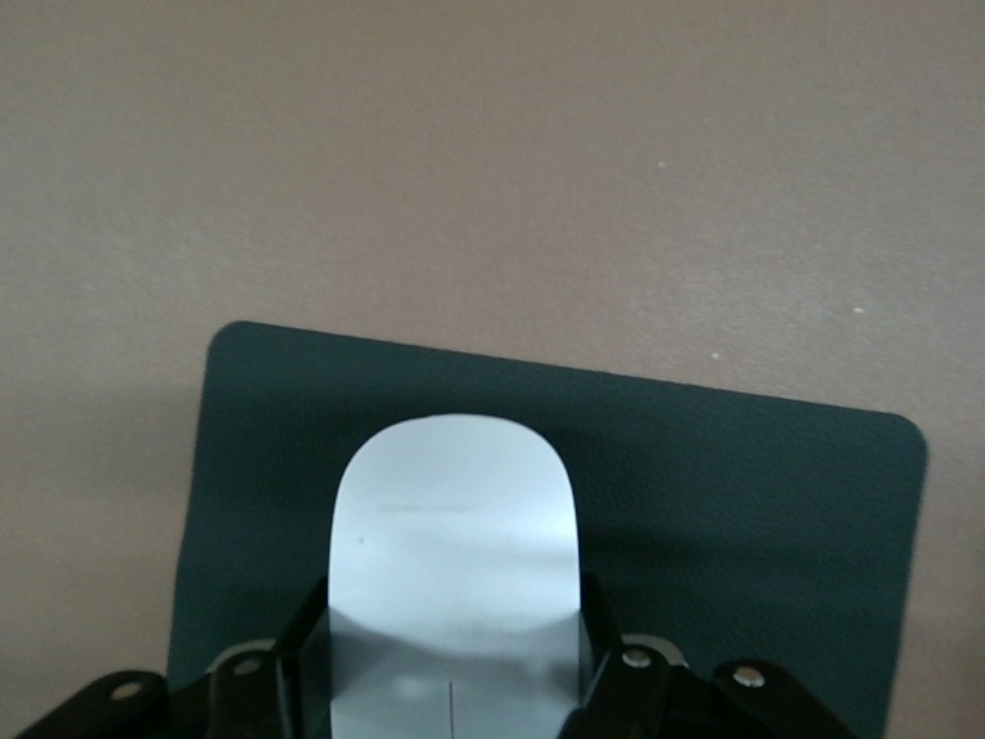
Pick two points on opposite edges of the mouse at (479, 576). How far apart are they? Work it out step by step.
True span ≈ 5.7 cm
Endpoints: (328, 576), (579, 576)
Apparent span = 579 - 328 = 251 px
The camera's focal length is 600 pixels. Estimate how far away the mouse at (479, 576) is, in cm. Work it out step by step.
Distance = focal length * true span / apparent span = 600 * 5.7 / 251 = 13.6 cm
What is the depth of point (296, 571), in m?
0.178
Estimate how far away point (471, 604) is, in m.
0.135
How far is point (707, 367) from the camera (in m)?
0.164
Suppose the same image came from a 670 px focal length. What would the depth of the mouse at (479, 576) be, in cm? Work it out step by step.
Distance = focal length * true span / apparent span = 670 * 5.7 / 251 = 15.2 cm
